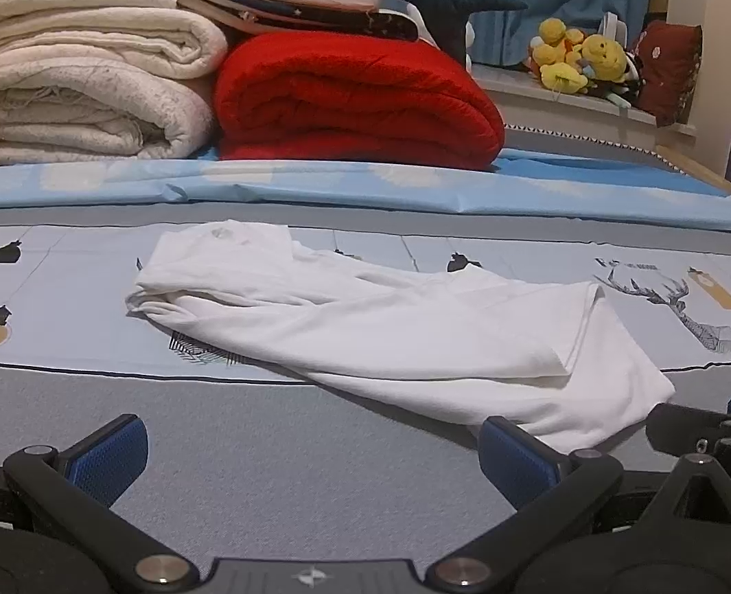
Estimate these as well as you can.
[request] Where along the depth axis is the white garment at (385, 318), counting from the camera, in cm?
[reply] Approx. 49.1 cm
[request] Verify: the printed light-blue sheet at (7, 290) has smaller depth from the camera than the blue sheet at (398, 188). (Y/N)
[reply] Y
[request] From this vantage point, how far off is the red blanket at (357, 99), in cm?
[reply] Approx. 90.4 cm
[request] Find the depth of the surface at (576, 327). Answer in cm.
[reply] Approx. 46.8 cm
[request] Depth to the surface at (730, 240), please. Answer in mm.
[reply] Approx. 945 mm
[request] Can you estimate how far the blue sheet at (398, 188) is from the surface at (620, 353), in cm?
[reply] Approx. 49.6 cm
